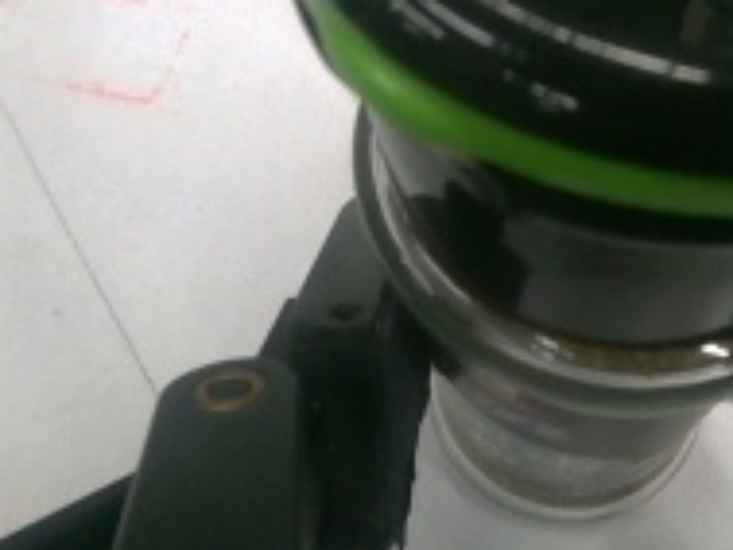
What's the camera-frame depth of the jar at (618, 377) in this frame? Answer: 2.5 inches
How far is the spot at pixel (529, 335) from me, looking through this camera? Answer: 2.5 inches
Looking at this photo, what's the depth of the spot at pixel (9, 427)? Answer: 5.9 inches
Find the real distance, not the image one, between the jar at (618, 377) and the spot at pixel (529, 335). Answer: 0.3 inches
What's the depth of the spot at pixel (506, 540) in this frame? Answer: 5.0 inches
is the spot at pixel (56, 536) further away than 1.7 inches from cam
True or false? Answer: True
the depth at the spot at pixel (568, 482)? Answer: 3.7 inches
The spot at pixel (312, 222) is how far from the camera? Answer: 6.0 inches
